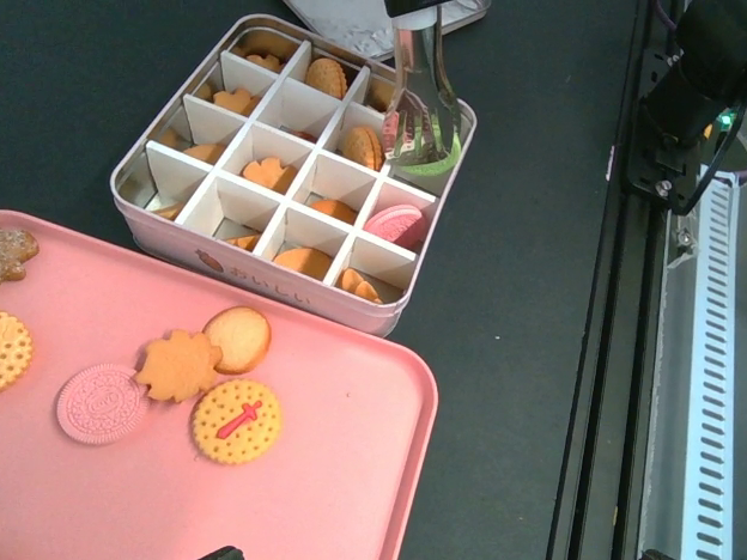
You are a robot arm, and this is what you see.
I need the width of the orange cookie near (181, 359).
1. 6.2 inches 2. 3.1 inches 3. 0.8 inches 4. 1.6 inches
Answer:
4.
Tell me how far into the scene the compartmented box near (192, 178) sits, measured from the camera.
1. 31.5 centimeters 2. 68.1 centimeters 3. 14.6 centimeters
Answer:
1.
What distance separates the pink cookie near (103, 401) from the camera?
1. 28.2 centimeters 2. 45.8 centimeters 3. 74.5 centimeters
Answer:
1.
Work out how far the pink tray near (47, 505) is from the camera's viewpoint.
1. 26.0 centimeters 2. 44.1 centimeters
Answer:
1.
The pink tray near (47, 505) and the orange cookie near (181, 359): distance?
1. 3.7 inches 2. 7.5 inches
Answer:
1.
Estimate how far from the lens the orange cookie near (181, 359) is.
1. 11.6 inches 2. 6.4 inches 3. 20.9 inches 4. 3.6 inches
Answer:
1.
